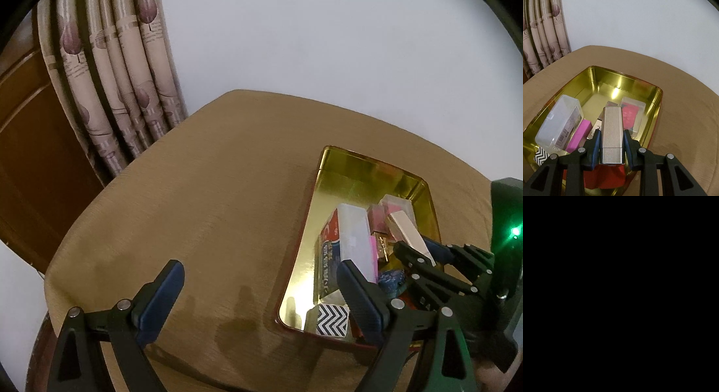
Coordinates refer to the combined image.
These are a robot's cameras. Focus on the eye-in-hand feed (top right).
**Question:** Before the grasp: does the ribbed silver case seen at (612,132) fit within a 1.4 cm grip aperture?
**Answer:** no

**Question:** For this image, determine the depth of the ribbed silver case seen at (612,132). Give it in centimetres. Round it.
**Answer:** Close to 11 cm.

